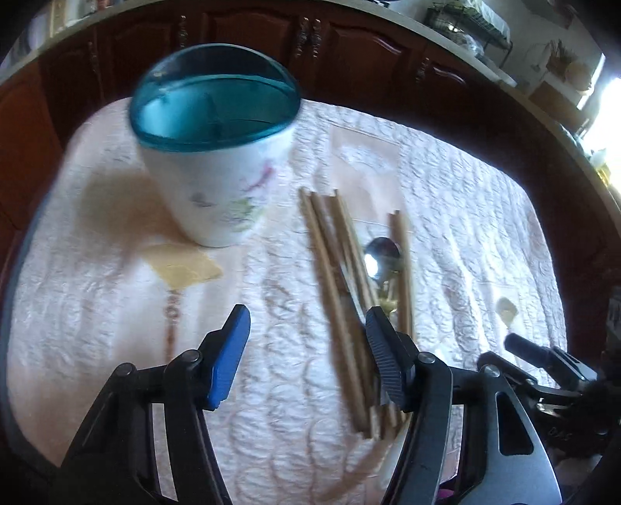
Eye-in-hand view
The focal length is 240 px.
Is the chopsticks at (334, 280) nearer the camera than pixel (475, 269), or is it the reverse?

the chopsticks at (334, 280)

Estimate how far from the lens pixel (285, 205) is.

about 239 mm

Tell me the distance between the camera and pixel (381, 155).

about 289 mm

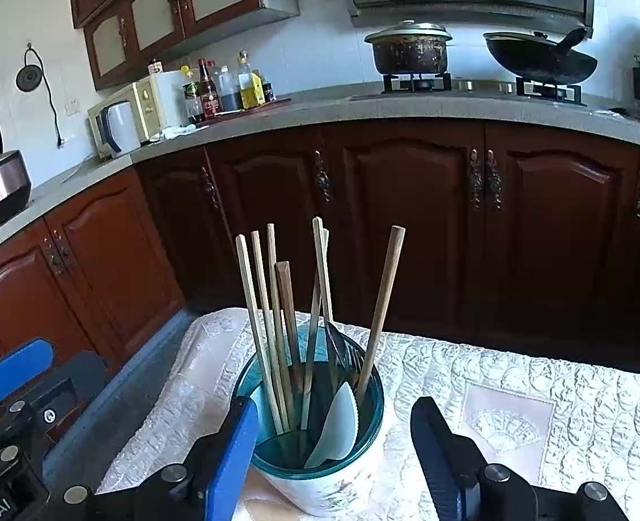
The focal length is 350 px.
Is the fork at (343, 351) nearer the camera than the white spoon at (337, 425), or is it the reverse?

the white spoon

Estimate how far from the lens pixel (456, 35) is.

about 1014 mm

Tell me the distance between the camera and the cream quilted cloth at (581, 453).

about 235 mm

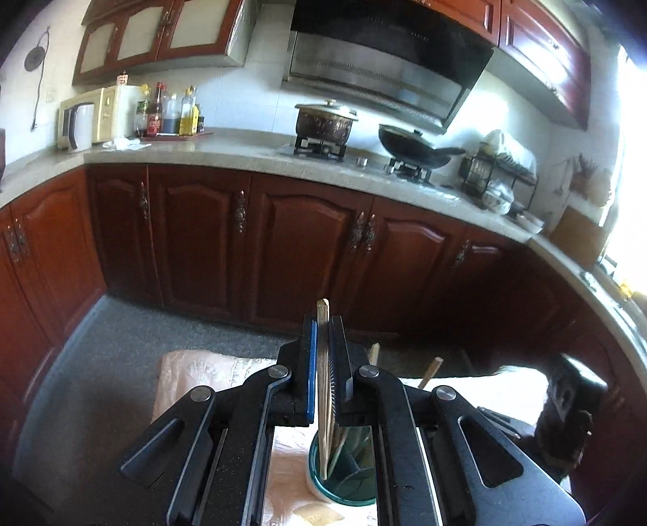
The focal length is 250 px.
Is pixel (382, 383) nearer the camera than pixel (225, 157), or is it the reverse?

pixel (382, 383)

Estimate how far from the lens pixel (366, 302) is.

about 1007 mm

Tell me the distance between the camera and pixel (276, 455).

about 281 mm

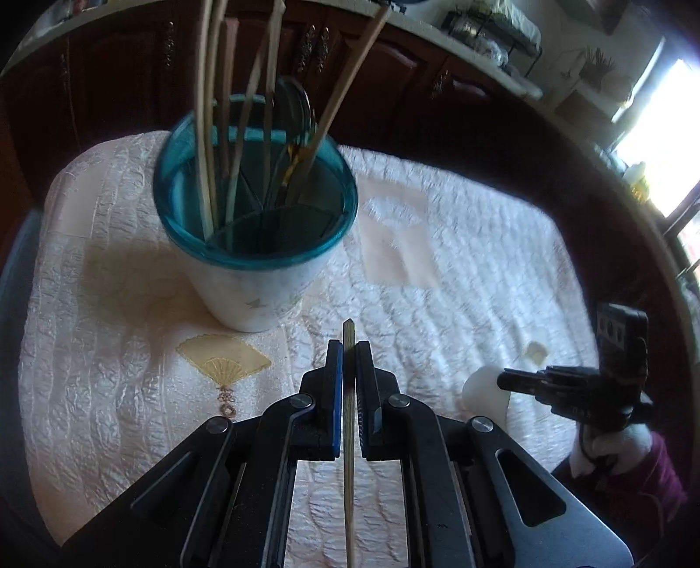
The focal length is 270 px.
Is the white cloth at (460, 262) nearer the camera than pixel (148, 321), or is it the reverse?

pixel (148, 321)

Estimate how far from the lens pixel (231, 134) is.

about 148 mm

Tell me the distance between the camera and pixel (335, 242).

about 138 mm

